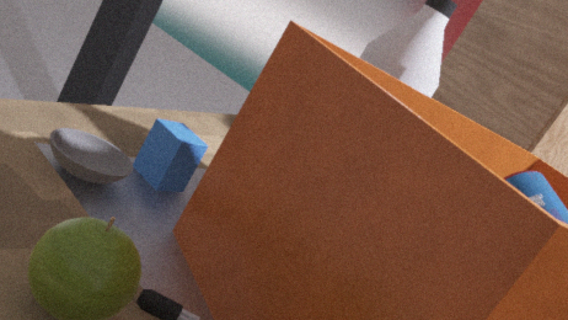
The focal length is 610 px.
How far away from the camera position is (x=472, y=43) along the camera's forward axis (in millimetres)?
1001

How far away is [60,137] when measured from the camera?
57.8 centimetres

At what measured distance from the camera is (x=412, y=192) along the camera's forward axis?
0.351m

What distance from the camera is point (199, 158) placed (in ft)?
2.103

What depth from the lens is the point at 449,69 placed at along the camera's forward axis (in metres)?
1.030

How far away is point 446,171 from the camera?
336 mm
